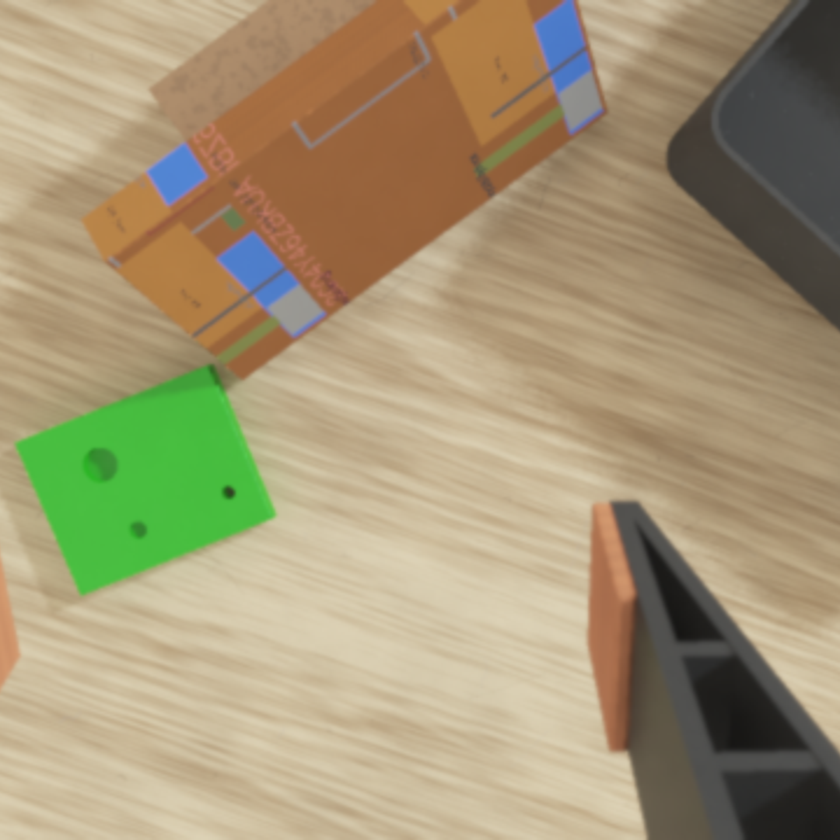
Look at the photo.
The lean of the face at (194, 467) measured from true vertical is 90°.
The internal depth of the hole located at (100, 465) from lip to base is 5 millimeters.
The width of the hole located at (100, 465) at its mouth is 12 millimeters.
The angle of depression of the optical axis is 86°.
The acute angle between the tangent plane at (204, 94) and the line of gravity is 90°.
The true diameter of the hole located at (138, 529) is 6 millimeters.
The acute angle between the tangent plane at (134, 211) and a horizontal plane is 31°.
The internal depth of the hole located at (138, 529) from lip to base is 3 millimeters.
